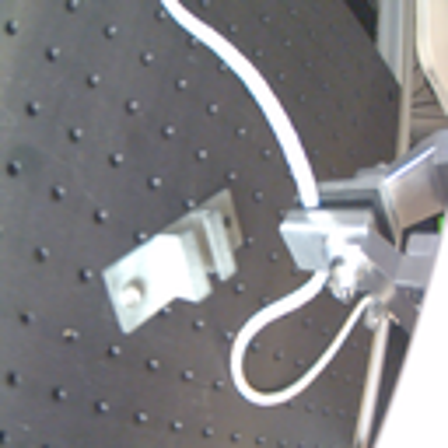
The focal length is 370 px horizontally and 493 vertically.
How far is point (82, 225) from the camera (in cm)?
18.3
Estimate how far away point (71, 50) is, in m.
0.18
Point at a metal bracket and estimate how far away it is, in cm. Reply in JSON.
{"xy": [176, 260], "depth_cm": 19.3}
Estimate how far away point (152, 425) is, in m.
0.20
